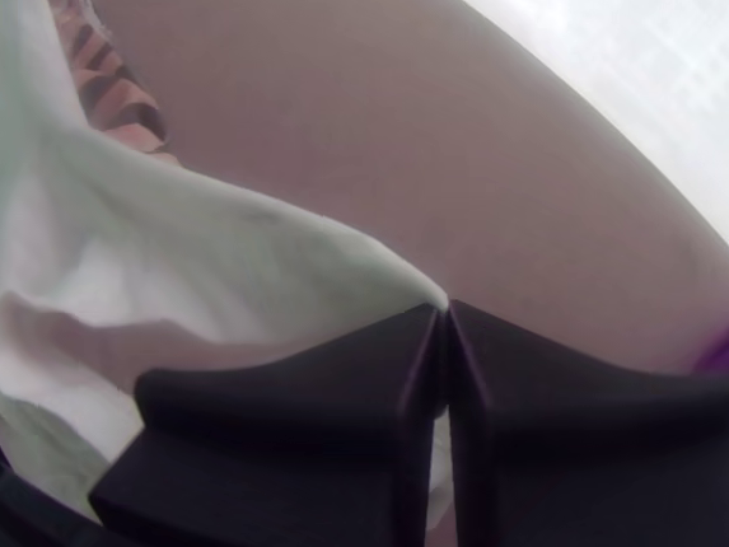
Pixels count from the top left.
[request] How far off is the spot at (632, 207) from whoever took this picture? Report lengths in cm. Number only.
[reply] 23.1
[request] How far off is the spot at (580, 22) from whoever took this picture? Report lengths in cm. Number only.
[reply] 27.3
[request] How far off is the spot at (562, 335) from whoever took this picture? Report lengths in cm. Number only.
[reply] 20.8
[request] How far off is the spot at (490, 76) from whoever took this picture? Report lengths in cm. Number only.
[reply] 24.5
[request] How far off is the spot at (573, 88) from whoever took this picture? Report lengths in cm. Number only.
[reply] 25.1
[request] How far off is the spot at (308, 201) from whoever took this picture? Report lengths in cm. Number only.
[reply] 21.3
